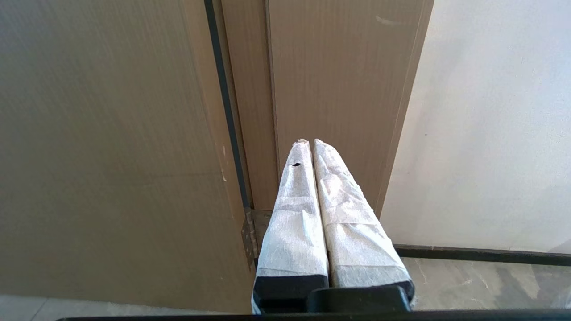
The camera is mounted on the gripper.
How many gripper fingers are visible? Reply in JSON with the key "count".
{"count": 2}

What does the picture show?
A gripper with two fingers wrapped in whitish tape points toward a brown wood-look door and frame beside a pale wall, with a grey floor below.

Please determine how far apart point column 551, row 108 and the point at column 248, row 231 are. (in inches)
approximately 24.9 in

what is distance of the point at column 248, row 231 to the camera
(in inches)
approximately 23.4 in

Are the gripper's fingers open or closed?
The fingers are closed, or very nearly so.

